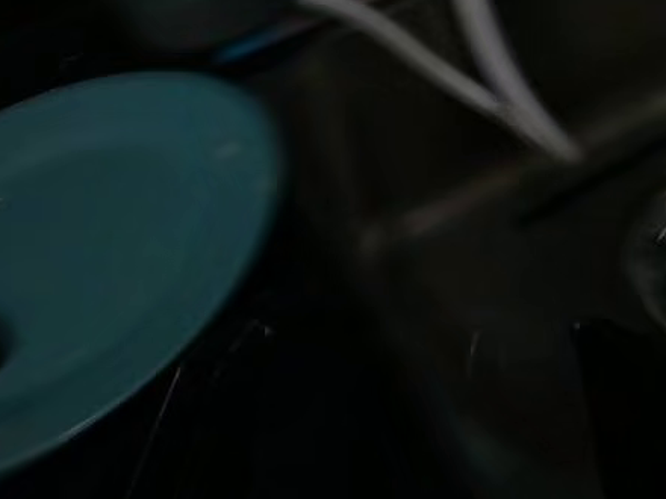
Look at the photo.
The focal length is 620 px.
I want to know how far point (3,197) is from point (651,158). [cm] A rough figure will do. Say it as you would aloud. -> Forty-five centimetres
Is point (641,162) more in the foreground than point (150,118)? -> No
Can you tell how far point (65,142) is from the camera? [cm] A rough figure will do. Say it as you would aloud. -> Twenty-nine centimetres
